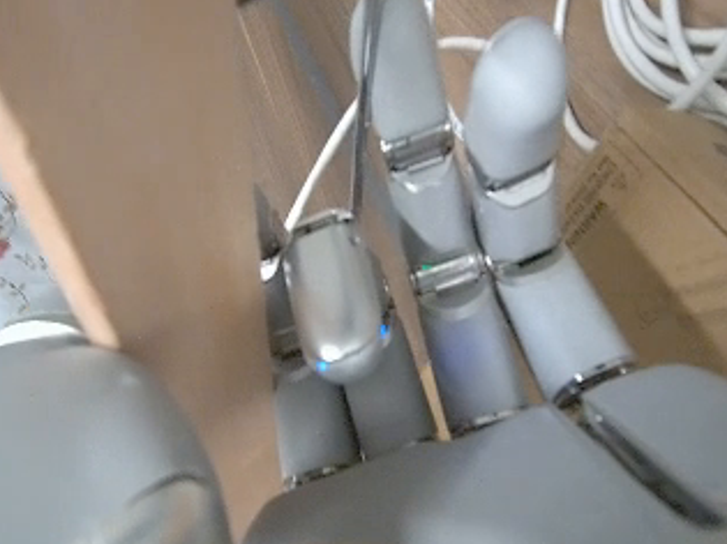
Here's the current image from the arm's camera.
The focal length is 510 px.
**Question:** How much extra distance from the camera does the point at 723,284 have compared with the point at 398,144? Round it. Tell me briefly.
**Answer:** Roughly 4 cm farther from the camera.

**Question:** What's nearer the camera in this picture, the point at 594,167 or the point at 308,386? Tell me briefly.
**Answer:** The point at 308,386 is closer to the camera.

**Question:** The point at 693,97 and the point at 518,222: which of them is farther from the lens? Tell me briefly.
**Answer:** It would be the point at 693,97.

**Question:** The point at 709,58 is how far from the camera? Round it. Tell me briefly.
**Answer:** Estimated at 21 cm.

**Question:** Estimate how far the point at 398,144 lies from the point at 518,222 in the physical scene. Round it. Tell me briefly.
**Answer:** Approximately 3 cm.

